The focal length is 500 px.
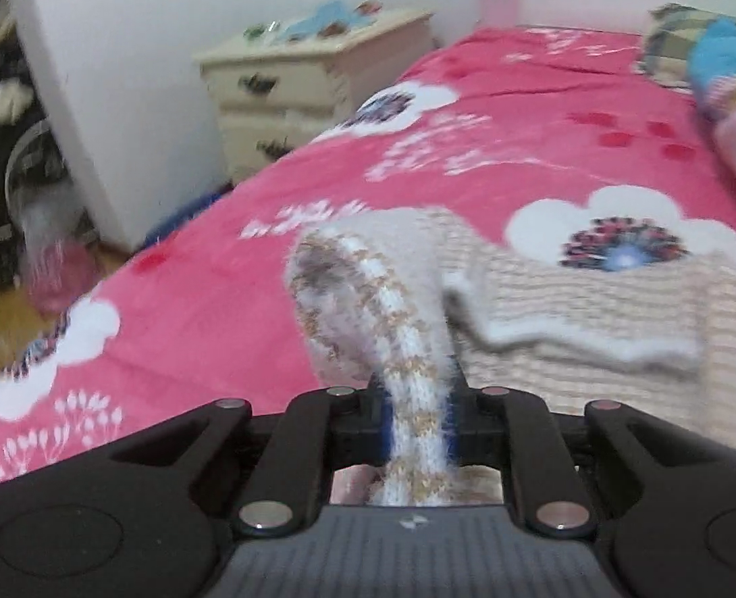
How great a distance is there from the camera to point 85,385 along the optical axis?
0.427 m

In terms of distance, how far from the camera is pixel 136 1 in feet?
3.865

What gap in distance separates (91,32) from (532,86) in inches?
47.38

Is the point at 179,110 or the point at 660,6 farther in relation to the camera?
the point at 179,110

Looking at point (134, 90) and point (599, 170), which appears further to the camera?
point (134, 90)

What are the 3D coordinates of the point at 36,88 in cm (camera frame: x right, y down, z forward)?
(-113.0, -65.7, 130.7)

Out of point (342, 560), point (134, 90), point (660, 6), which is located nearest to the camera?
point (342, 560)

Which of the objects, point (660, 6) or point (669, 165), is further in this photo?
point (660, 6)

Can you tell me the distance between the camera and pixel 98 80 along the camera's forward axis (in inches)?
47.33

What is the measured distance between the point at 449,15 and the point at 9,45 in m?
1.423

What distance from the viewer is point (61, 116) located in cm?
124.6

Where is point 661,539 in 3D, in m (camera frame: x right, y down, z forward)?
(0.035, 0.031, 0.050)

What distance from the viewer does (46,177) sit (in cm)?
148.2

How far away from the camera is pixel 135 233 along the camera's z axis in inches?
57.74

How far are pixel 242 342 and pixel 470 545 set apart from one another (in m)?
0.407

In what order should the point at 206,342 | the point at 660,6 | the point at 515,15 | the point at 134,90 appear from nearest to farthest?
the point at 206,342 < the point at 660,6 < the point at 515,15 < the point at 134,90

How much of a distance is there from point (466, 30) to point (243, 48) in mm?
597

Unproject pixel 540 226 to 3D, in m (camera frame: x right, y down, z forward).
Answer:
(0.175, -0.073, 0.489)

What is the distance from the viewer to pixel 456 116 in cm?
70.8

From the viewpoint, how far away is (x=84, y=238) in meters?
1.529

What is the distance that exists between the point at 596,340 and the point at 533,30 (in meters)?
0.920

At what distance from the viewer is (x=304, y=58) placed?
1.033 metres

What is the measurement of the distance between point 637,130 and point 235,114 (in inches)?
42.27
